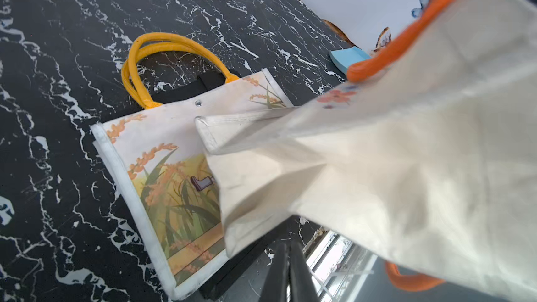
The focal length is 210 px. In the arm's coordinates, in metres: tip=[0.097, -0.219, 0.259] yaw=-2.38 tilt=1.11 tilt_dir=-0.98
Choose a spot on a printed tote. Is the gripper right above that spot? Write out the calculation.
Printed tote: pixel (151, 154)
Spot straight below the gripper: (229, 280)
Error right in the image: about -0.139 m
Error up in the image: about 0.146 m
Image right, in the arm's axes = (cos(yaw), sin(yaw)) = (cos(-2.38), sin(-2.38)) = (-0.724, -0.690)
Image up, in the arm's axes = (-sin(yaw), cos(yaw)) = (0.690, -0.724)
Move = error right * image right + error up * image up = -0.139 * (-0.724, -0.690) + 0.146 * (0.690, -0.724) = (0.201, -0.010) m
New position = tip + move = (0.097, -0.219) + (0.201, -0.010) = (0.298, -0.229) m
Distance to move = sqrt(0.201^2 + (-0.010)^2) = 0.201 m
Lined up (within 0.02 m)? 0.201 >= 0.02, so no
